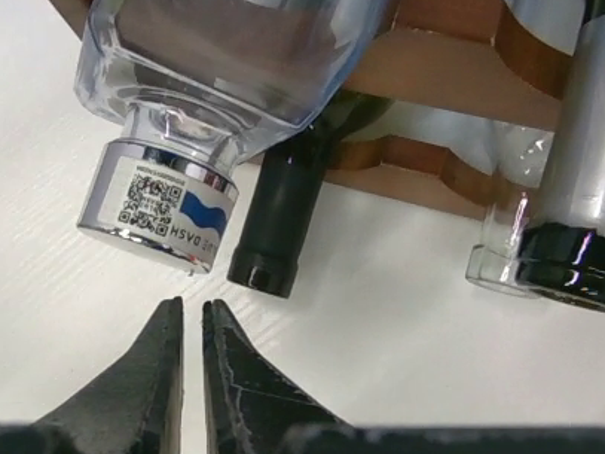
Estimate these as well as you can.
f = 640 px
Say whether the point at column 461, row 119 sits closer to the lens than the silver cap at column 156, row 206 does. No
